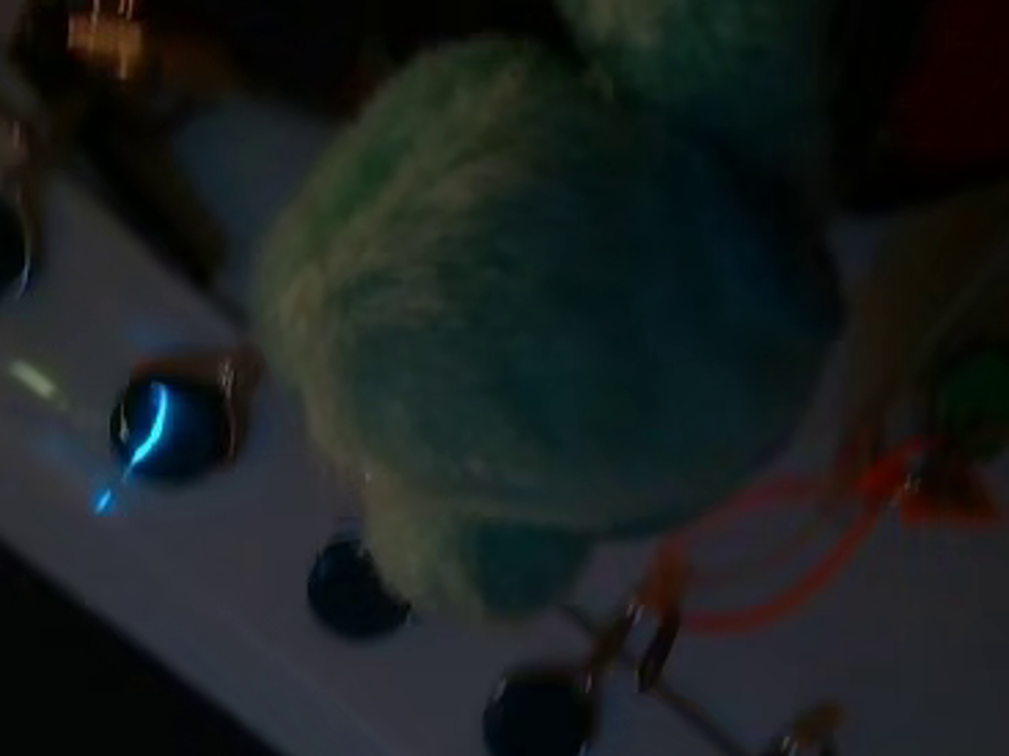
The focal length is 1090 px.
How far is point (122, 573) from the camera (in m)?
0.202
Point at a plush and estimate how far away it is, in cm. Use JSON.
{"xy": [553, 314], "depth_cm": 6.3}
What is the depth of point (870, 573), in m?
0.211
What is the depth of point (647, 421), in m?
0.067
